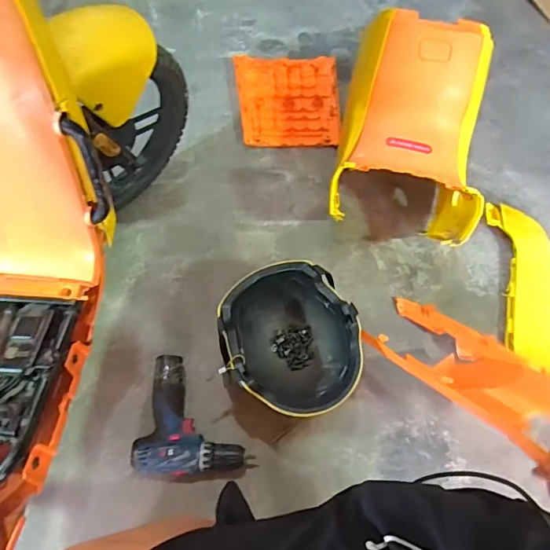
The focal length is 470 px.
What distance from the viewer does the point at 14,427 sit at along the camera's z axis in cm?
57.8

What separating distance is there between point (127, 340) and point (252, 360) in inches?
9.99

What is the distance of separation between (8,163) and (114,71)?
238 mm

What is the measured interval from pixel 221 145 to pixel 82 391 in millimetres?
640

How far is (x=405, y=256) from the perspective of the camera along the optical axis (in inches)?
40.03

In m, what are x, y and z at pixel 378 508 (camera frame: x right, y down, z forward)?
(0.087, 0.196, 0.398)

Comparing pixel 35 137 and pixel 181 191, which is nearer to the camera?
pixel 35 137

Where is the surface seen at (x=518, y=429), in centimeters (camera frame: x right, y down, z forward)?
(33.0, 20.9, 64.1)

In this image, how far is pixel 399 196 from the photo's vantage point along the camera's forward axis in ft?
3.603

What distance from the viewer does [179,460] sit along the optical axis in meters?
0.757

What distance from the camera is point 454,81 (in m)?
0.911

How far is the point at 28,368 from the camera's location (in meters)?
0.612

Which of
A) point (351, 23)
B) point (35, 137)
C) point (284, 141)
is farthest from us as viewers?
point (351, 23)

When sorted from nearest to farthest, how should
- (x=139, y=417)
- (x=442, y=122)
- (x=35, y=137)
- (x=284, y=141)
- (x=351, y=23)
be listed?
(x=35, y=137)
(x=139, y=417)
(x=442, y=122)
(x=284, y=141)
(x=351, y=23)

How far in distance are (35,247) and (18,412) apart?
0.704ft

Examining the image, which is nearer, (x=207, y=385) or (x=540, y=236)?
(x=207, y=385)

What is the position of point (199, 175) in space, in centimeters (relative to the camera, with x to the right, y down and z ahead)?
(-17.6, -23.0, 109.6)

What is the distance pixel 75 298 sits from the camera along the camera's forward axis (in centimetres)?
65.6

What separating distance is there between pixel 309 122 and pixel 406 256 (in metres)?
0.435

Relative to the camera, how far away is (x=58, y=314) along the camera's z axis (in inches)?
26.15

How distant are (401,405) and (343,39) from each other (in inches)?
44.70

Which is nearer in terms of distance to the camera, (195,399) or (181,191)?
(195,399)

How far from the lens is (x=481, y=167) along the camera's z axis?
115.2 cm
